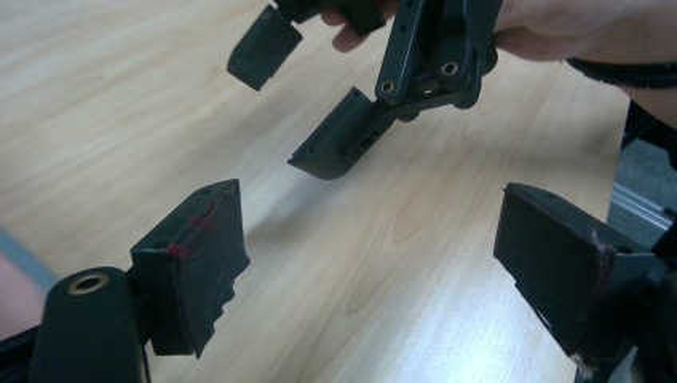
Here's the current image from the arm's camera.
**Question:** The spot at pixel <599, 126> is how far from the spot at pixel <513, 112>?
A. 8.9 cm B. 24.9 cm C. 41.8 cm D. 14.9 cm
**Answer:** A

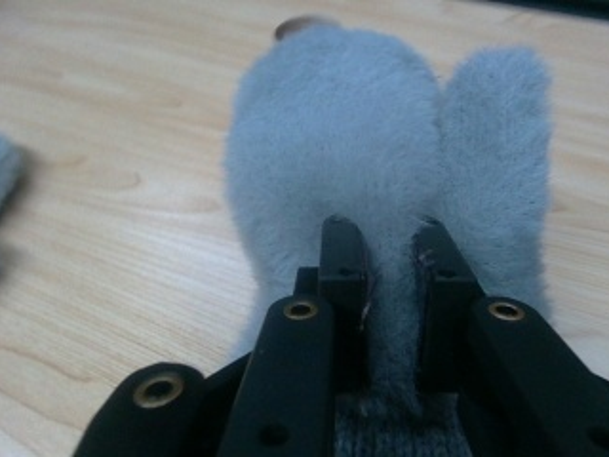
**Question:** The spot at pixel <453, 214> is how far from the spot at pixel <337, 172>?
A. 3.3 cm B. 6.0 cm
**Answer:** A

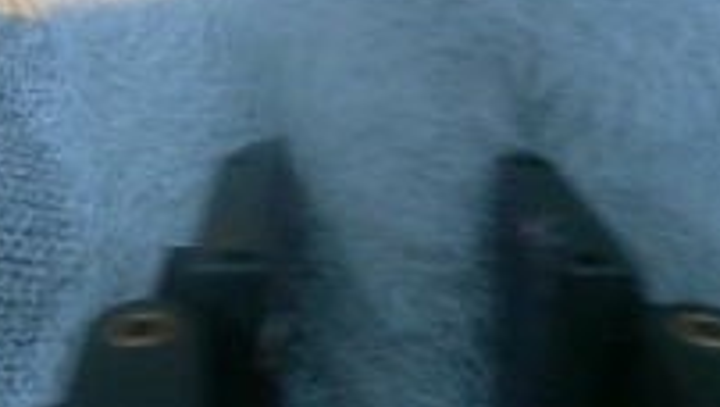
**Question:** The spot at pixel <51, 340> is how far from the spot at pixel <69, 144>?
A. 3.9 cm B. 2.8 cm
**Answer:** B

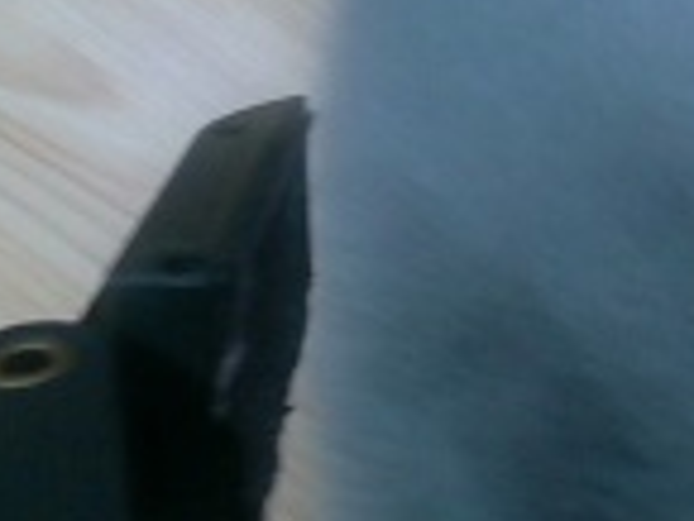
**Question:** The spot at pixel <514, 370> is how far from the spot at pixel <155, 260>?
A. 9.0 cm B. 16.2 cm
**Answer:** A

